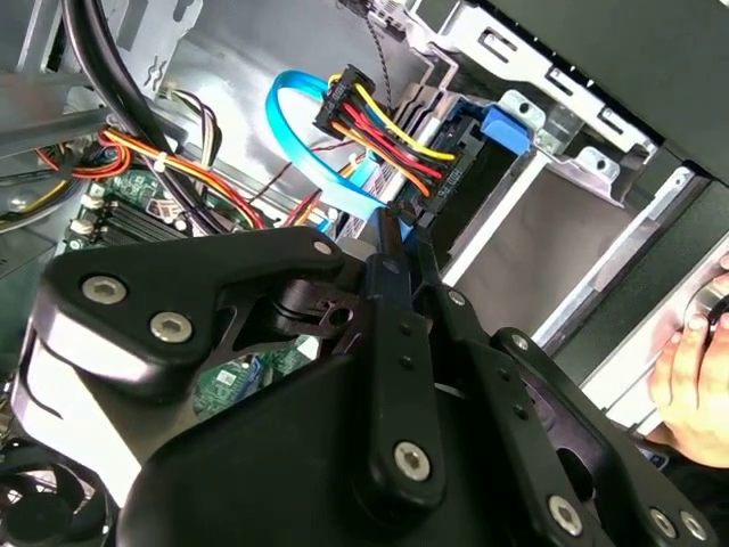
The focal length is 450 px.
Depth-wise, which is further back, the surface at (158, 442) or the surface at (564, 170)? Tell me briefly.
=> I'd go with the surface at (564, 170).
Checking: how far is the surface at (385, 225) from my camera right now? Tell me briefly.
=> About 14.4 centimetres.
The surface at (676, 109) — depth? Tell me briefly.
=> 13.8 centimetres from the camera.
